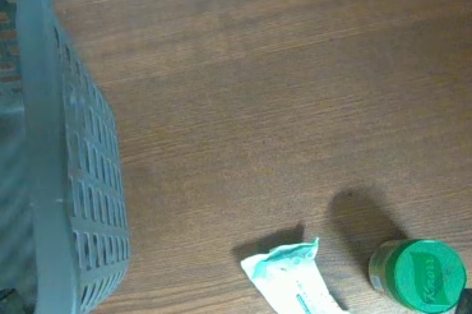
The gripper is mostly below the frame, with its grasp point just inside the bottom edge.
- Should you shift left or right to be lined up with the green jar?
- Pretty sure it's right.
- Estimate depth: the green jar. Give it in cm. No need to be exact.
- Approximately 37 cm.
